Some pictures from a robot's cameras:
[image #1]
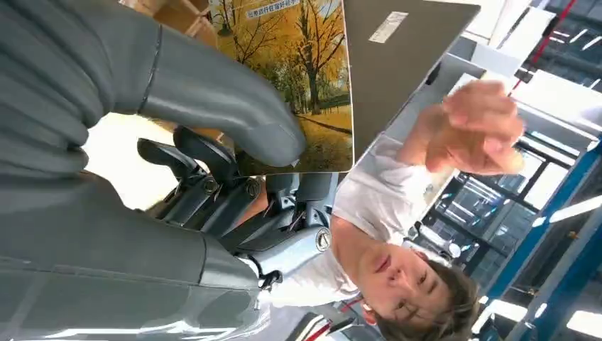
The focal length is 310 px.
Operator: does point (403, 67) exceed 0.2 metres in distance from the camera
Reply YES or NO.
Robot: YES
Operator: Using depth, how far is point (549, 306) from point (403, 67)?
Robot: 3.90 metres
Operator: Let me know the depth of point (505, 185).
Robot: 4.95 metres
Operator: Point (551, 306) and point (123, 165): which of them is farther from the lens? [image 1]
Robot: point (551, 306)
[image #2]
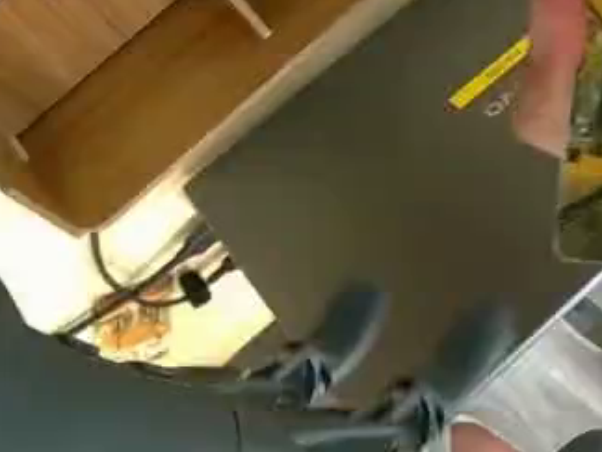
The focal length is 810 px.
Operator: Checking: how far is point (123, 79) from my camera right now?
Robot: 0.33 metres
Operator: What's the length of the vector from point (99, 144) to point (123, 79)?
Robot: 0.03 metres
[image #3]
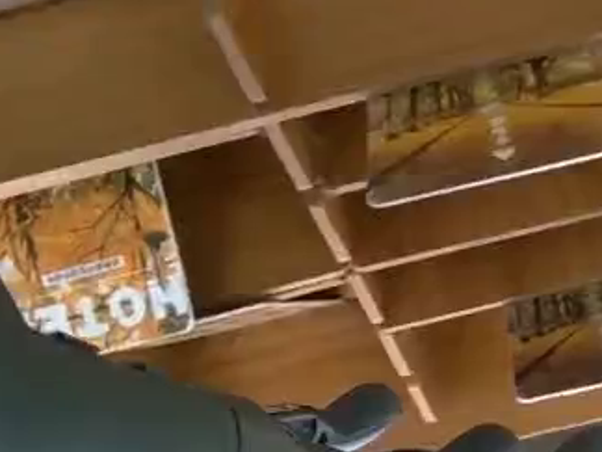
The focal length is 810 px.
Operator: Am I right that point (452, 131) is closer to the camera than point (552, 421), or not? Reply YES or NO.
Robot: YES
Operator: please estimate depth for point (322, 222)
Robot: 0.21 metres
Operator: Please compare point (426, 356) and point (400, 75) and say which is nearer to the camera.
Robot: point (400, 75)
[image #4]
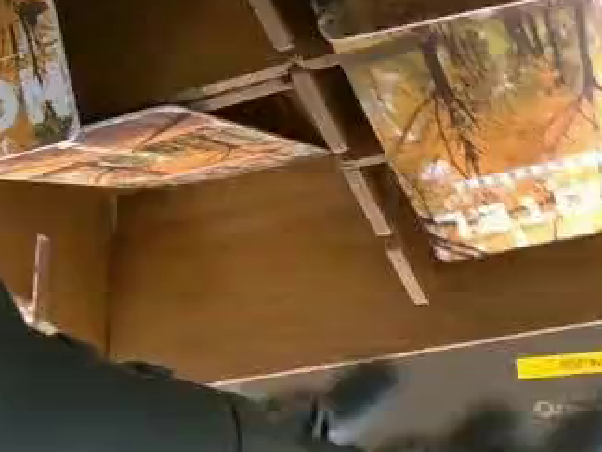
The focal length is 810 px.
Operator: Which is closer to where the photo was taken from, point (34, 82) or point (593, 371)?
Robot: point (34, 82)
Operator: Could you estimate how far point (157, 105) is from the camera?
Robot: 0.17 metres
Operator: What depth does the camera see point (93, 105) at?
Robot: 0.17 metres
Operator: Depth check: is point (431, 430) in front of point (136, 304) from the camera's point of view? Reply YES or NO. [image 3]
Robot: NO
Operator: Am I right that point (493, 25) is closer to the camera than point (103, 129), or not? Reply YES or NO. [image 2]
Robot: NO
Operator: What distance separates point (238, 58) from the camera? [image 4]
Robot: 0.17 metres
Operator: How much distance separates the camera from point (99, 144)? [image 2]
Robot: 0.32 metres
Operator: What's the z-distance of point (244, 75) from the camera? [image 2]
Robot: 0.31 metres
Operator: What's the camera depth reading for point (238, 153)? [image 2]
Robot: 0.50 metres
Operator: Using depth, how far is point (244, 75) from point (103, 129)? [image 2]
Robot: 0.06 metres
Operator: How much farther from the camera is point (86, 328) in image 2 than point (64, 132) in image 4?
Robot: 0.39 metres
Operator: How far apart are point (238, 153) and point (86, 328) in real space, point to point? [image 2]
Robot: 0.16 metres
